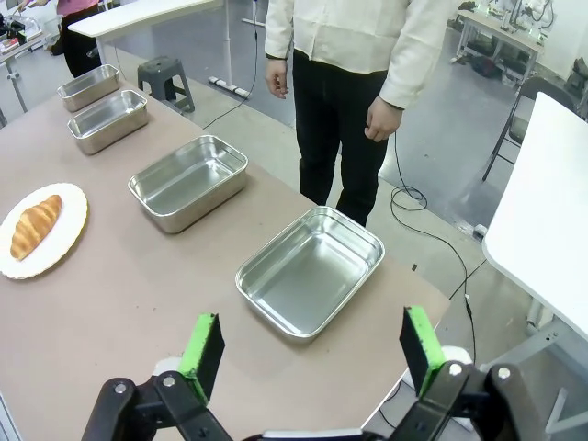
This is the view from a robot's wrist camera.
Prompt: Give a pixel on the croissant, and its distance along the optical axis in meters. It may not be in the frame, in which case answer 'null'.
Response: column 36, row 227, 0.455 meters

Prompt: Give me the direct distance from pixel column 137, row 176 to pixel column 81, row 344.
Response: Around 0.286 meters, point to point.

